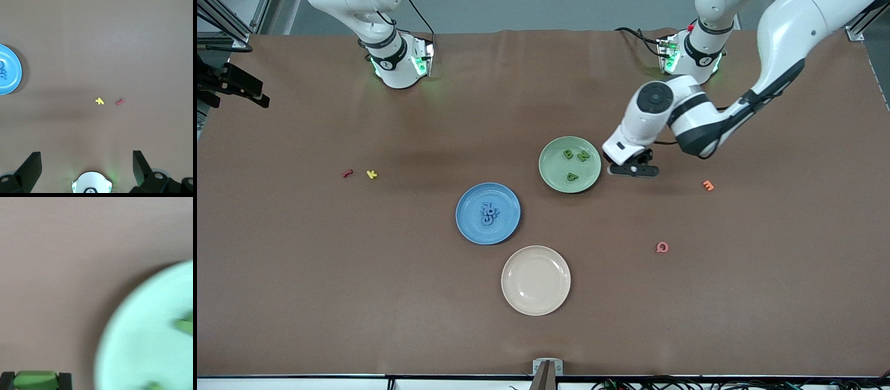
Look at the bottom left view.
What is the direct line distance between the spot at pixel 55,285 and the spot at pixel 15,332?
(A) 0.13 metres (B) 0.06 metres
B
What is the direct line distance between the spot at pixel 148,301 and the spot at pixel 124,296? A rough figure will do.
0.02 metres
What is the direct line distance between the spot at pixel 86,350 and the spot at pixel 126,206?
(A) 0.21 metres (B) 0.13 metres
B
